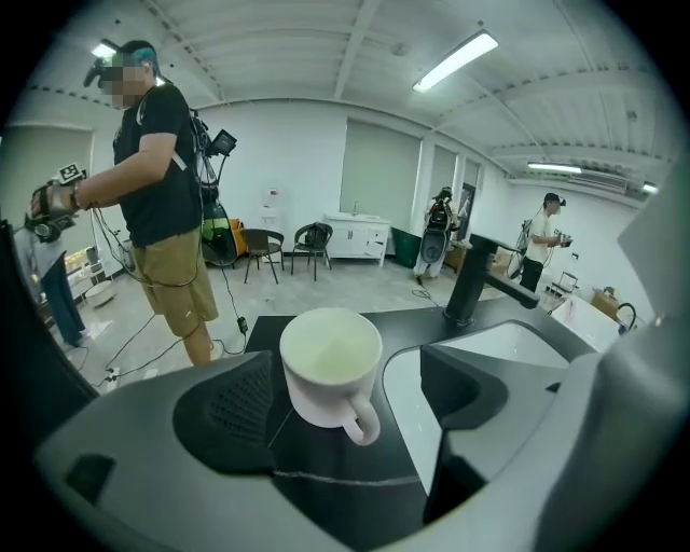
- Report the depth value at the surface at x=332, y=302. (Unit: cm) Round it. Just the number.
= 165
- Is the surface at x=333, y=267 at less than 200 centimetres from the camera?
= no
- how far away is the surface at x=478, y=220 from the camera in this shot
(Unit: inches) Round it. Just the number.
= 133
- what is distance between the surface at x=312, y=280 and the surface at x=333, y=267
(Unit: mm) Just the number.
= 537
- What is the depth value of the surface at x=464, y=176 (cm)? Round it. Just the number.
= 300
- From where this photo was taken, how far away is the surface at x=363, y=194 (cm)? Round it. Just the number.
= 274
